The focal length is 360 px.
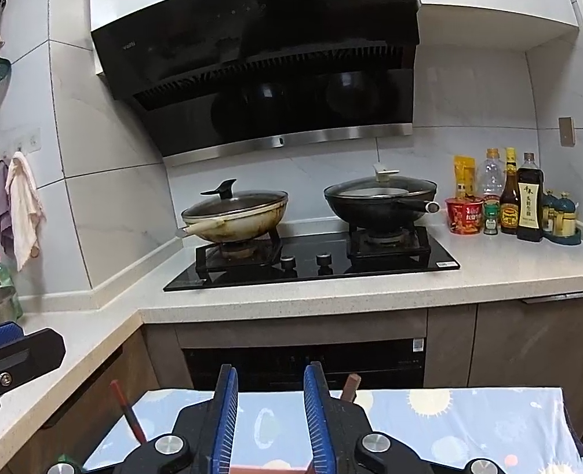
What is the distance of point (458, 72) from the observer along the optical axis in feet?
3.64

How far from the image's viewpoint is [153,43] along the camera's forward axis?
0.85 meters

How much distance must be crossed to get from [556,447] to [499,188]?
0.96 m

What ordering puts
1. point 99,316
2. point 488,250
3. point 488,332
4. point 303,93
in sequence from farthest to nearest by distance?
1. point 303,93
2. point 488,250
3. point 99,316
4. point 488,332

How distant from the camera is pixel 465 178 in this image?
1.15 m

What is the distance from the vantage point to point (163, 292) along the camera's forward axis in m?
0.90

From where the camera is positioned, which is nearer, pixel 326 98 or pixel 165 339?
pixel 165 339

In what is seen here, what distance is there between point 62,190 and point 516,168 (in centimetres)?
130.7

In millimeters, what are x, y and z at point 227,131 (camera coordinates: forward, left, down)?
(1174, 211, -363)

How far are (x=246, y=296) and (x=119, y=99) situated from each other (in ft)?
2.35

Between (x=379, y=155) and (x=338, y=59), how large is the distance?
39.5 cm

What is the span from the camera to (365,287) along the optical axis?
763 millimetres

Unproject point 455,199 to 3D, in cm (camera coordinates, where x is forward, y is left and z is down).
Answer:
(112.1, -55.1, -14.1)

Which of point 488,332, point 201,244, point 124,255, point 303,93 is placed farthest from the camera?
point 201,244

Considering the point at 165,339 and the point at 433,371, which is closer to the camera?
the point at 433,371

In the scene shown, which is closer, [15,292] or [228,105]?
[15,292]

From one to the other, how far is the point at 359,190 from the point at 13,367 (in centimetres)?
89.1

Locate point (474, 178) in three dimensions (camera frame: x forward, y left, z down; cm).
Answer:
(115.7, -65.2, -22.7)

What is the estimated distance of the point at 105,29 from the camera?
2.669 feet

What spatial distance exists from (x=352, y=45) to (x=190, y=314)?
2.581ft

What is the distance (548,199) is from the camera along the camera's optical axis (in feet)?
3.06

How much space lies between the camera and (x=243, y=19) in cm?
81.4

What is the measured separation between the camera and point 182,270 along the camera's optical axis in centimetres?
106.5
